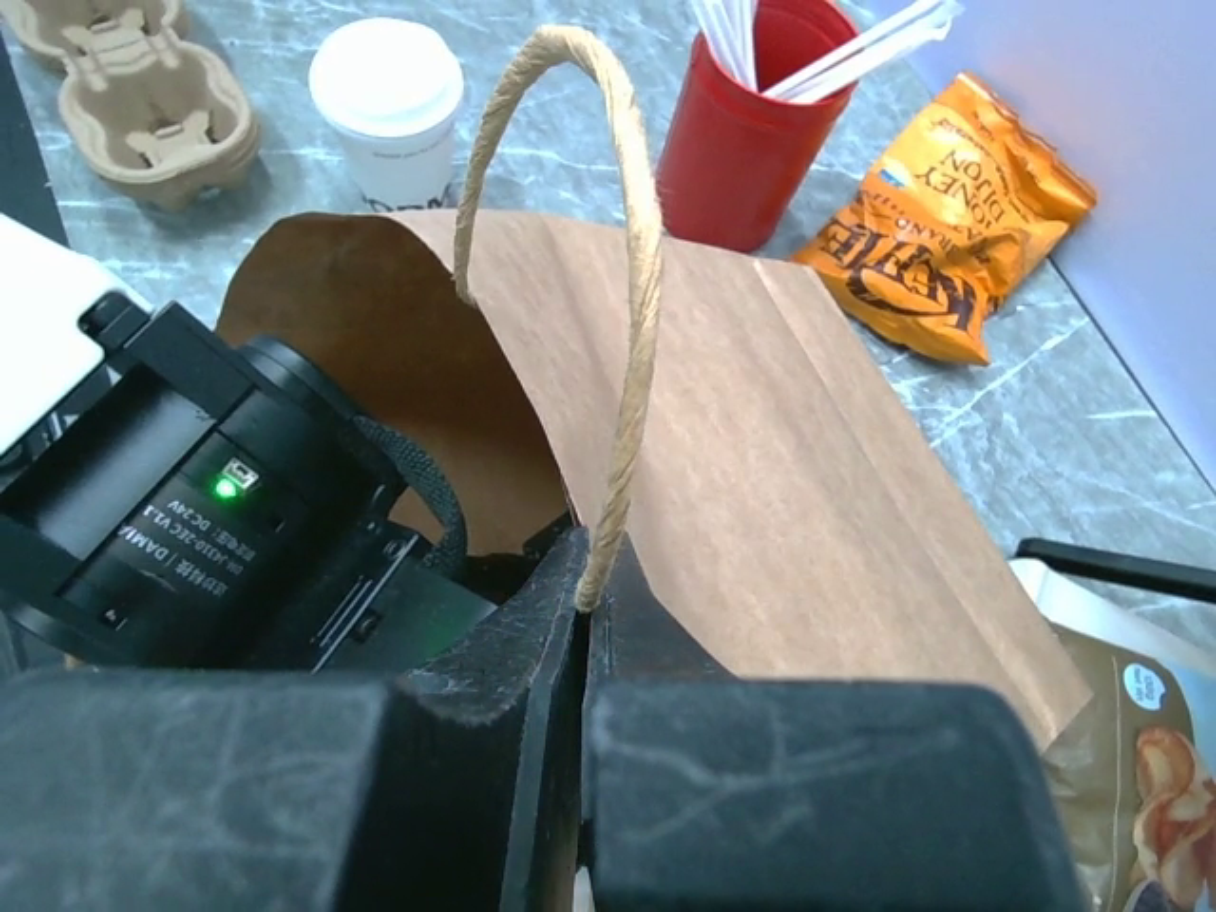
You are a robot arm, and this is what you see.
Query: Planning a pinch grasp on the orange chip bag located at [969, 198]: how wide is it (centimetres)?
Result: Maybe 14.8 centimetres.
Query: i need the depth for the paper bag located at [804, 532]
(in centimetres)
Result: 21.0 centimetres or so.
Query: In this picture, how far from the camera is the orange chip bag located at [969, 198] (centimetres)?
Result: Depth: 60.3 centimetres.
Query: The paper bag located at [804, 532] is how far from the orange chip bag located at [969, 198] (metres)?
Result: approx 0.510 metres
